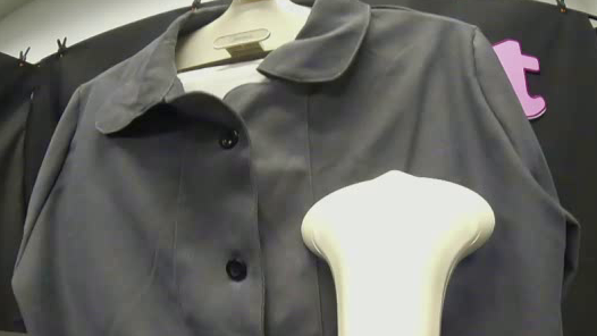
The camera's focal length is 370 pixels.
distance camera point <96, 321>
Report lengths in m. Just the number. 0.230
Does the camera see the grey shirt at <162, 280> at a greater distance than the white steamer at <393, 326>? yes
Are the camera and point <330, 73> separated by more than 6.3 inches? yes
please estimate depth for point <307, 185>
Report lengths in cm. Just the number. 23.6
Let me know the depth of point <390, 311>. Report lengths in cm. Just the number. 11.3
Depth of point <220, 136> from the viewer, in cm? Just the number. 24.6
